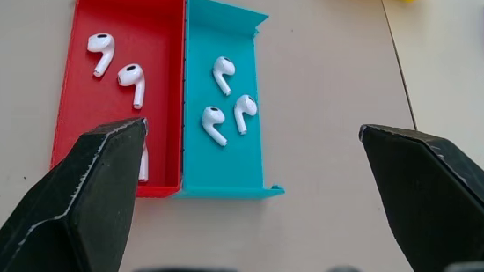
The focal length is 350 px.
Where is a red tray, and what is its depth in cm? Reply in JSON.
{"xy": [135, 11], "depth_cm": 27.3}
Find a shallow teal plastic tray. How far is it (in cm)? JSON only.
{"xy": [220, 30], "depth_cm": 30.4}
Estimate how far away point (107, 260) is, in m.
0.071
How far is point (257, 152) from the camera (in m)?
0.275
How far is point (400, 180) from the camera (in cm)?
8.2
